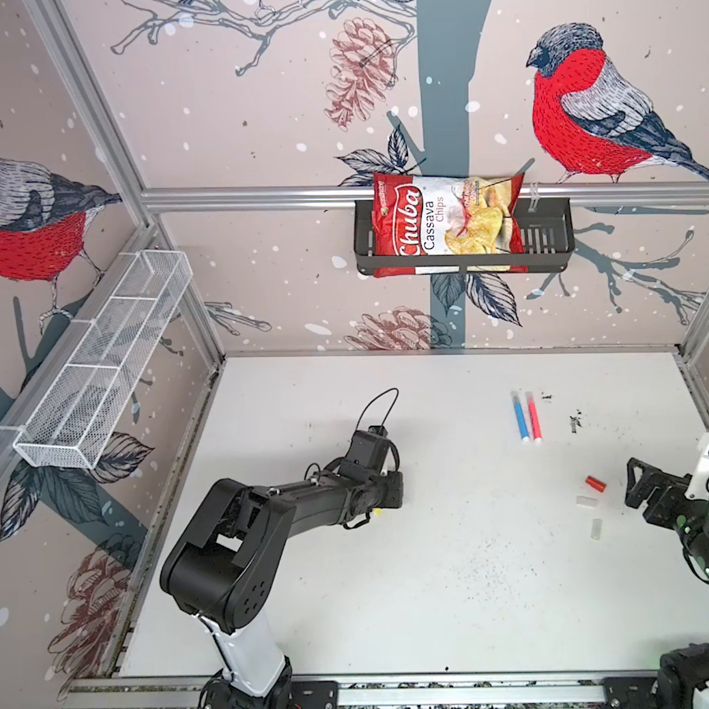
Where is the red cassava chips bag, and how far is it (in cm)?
(415, 213), 88.8 cm
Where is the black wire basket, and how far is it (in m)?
(548, 226), 0.961 m
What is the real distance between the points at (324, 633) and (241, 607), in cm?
39.8
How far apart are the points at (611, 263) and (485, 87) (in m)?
0.458
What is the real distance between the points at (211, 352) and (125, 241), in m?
0.357
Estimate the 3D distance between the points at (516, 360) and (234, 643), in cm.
91.9
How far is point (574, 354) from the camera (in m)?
1.282
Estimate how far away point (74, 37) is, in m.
0.753
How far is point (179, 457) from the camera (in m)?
1.107
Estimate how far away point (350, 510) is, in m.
0.715
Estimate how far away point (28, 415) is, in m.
0.659
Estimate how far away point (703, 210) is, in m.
1.001
